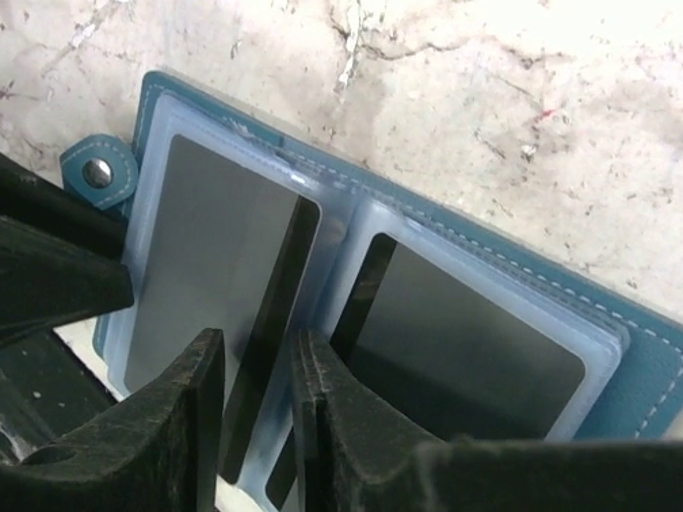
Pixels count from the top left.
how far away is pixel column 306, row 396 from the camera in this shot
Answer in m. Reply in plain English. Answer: Somewhere near 0.098 m.
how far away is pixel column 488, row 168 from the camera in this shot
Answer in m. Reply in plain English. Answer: Somewhere near 0.128 m.
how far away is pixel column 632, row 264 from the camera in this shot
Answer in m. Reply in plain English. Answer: Somewhere near 0.115 m.
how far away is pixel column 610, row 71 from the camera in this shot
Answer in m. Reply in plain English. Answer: Somewhere near 0.114 m.
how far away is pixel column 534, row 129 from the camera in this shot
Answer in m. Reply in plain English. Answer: Somewhere near 0.122 m.
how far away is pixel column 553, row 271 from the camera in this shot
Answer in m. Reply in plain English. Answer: Somewhere near 0.121 m.
